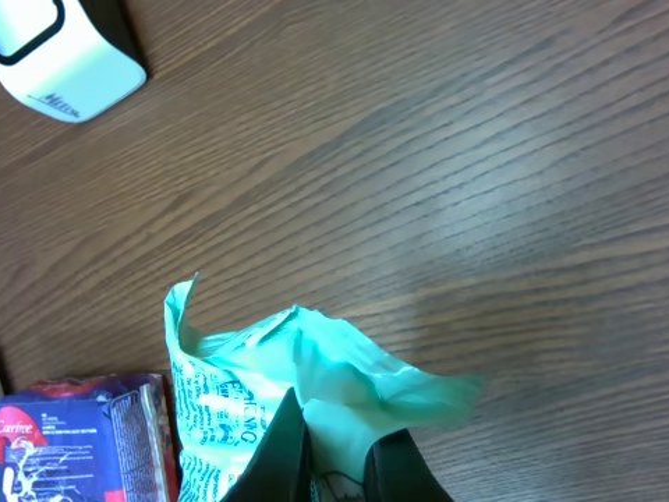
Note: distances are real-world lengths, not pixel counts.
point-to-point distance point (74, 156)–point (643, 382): 44 centimeters
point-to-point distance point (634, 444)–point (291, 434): 26 centimeters
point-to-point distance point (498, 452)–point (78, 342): 34 centimeters
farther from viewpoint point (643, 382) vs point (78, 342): Point (78, 342)
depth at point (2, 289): 41 centimeters
